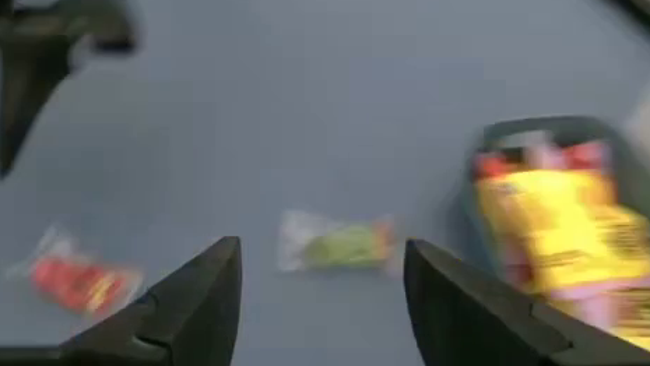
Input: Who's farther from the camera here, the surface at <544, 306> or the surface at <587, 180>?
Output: surface at <587, 180>
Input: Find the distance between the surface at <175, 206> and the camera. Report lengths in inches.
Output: 11.4
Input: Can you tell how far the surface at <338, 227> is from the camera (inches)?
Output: 11.6
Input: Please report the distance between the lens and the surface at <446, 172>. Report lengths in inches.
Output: 13.1
